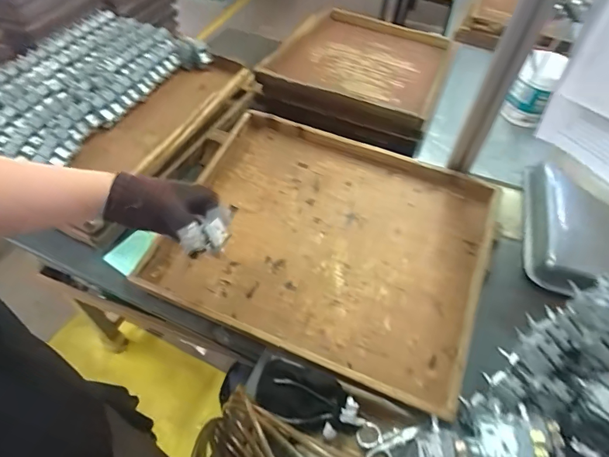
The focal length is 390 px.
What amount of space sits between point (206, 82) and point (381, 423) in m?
0.740

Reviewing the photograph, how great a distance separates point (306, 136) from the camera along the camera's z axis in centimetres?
76.7

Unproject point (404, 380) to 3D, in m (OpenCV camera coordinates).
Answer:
(0.135, 0.205, 0.527)

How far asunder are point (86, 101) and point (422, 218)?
640 millimetres

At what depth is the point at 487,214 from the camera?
0.662 meters

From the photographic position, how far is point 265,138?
30.72 inches

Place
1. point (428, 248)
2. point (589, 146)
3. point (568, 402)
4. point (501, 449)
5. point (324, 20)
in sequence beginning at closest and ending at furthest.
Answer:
point (501, 449)
point (568, 402)
point (589, 146)
point (428, 248)
point (324, 20)

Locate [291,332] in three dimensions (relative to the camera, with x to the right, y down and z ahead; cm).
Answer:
(-1.9, 15.3, 57.2)

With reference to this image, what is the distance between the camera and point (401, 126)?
2.784 feet

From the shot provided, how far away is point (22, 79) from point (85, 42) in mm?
158

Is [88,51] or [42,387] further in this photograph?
[88,51]

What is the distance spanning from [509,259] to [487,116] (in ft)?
1.090

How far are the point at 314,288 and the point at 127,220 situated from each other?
0.938 feet

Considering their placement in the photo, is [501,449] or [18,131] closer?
[501,449]

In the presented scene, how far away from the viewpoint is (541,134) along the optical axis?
0.604 meters

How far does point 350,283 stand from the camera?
1.995 feet

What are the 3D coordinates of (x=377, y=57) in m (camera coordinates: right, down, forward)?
(0.198, -0.465, 1.065)

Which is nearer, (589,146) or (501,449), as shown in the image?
(501,449)

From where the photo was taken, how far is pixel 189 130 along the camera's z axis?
29.14 inches

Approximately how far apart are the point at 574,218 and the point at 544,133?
286 millimetres

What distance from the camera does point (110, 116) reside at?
74.7cm

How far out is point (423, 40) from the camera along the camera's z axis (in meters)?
1.128

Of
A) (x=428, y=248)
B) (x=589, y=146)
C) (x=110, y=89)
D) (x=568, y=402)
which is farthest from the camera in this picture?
(x=110, y=89)
